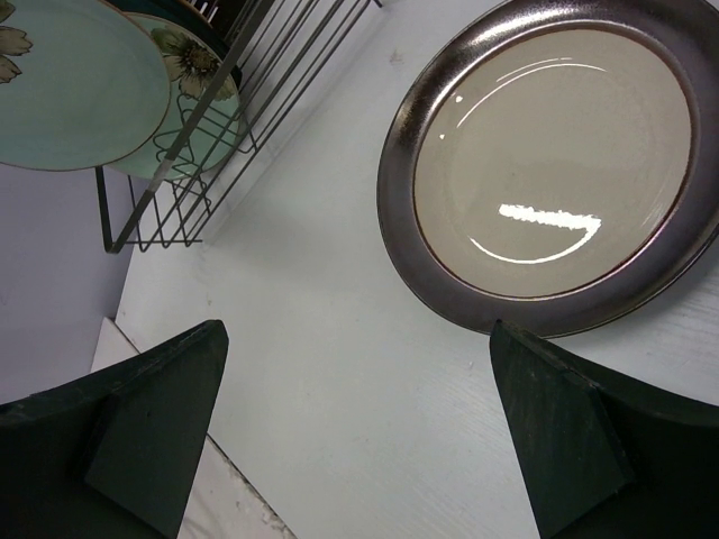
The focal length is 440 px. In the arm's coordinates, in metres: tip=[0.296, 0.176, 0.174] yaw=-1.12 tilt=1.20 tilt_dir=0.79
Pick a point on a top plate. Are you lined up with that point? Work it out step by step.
Top plate: at (551, 163)
Going straight down, the gripper lands at: (542, 344)
Error right in the image: about 0.017 m
Error up in the image: about 0.114 m
Image right, in the arm's axes = (cos(yaw), sin(yaw)) = (cos(-1.12), sin(-1.12)) = (0.436, -0.900)
Image up, in the arm's axes = (-sin(yaw), cos(yaw)) = (0.900, 0.436)
Move = error right * image right + error up * image up = 0.017 * (0.436, -0.900) + 0.114 * (0.900, 0.436) = (0.110, 0.034) m
Target = tip + move = (0.296, 0.176) + (0.110, 0.034) = (0.406, 0.210) m
Length of the move = sqrt(0.110^2 + 0.034^2) = 0.115 m
Lined up (within 0.02 m)? 0.115 >= 0.02, so no
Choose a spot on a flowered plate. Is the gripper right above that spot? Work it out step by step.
Flowered plate: at (83, 75)
Going straight down, the gripper lands at: (542, 344)
Error right in the image: about -0.333 m
Error up in the image: about 0.256 m
Image right, in the arm's axes = (cos(yaw), sin(yaw)) = (cos(-1.12), sin(-1.12)) = (0.436, -0.900)
Image up, in the arm's axes = (-sin(yaw), cos(yaw)) = (0.900, 0.436)
Move = error right * image right + error up * image up = -0.333 * (0.436, -0.900) + 0.256 * (0.900, 0.436) = (0.085, 0.411) m
Target = tip + move = (0.296, 0.176) + (0.085, 0.411) = (0.381, 0.587) m
Length of the move = sqrt(0.085^2 + 0.411^2) = 0.420 m
Lined up (within 0.02 m)? 0.420 >= 0.02, so no
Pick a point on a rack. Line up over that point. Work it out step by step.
Rack: at (285, 39)
Going straight down, the gripper lands at: (542, 344)
Error right in the image: about -0.237 m
Error up in the image: about 0.338 m
Image right, in the arm's axes = (cos(yaw), sin(yaw)) = (cos(-1.12), sin(-1.12)) = (0.436, -0.900)
Image up, in the arm's axes = (-sin(yaw), cos(yaw)) = (0.900, 0.436)
Move = error right * image right + error up * image up = -0.237 * (0.436, -0.900) + 0.338 * (0.900, 0.436) = (0.201, 0.361) m
Target = tip + move = (0.296, 0.176) + (0.201, 0.361) = (0.497, 0.537) m
Length of the move = sqrt(0.201^2 + 0.361^2) = 0.413 m
Lined up to begin with (within 0.02 m)? 0.413 >= 0.02, so no
